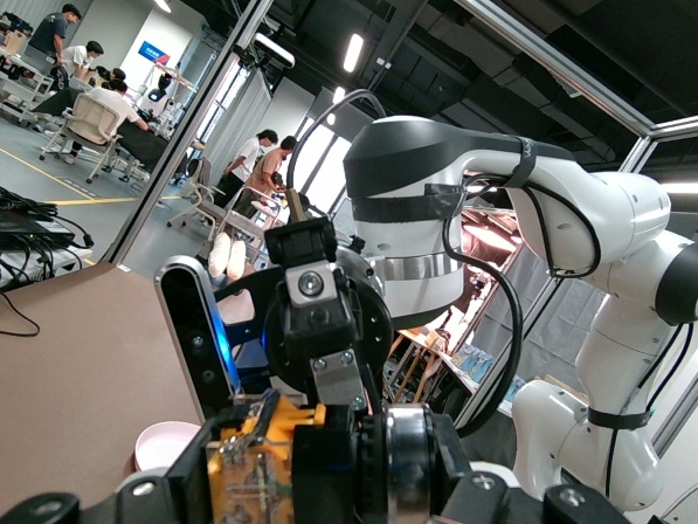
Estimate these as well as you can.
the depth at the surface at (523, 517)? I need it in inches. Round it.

4 inches

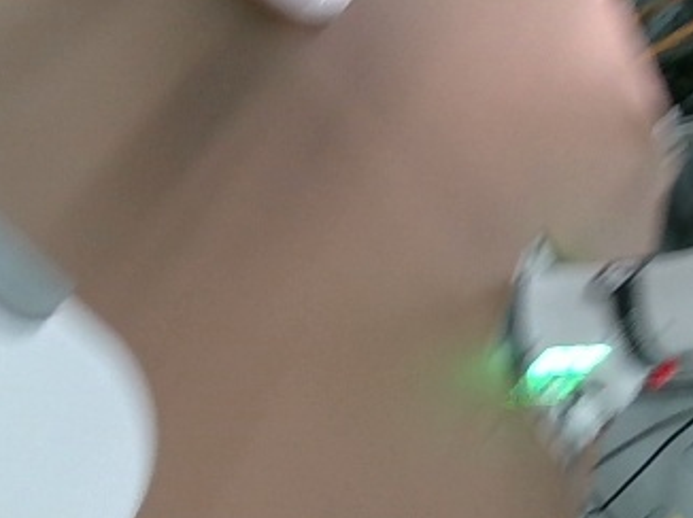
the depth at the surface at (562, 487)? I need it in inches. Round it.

39 inches

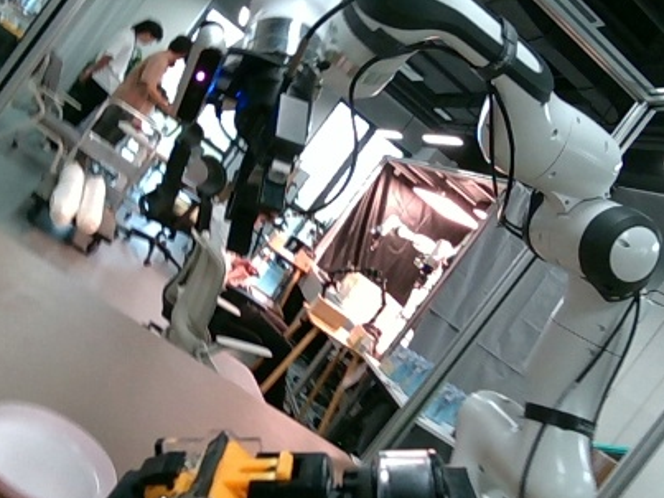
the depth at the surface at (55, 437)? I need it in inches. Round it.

33 inches

